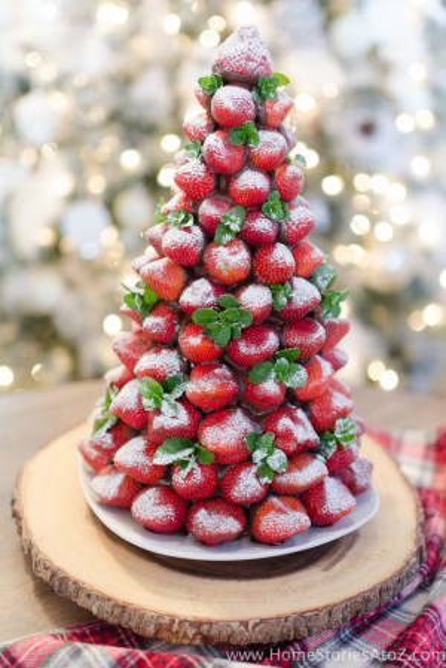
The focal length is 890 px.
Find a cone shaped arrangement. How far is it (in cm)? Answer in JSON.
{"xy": [231, 338], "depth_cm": 61.4}
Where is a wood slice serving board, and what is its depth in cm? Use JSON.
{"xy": [213, 583], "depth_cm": 59.1}
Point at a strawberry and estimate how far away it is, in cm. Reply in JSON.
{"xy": [280, 519], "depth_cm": 59.9}
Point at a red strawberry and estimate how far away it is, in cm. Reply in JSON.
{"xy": [244, 54], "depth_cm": 60.5}
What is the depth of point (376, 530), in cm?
65.7
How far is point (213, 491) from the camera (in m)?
0.615
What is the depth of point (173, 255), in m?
0.610
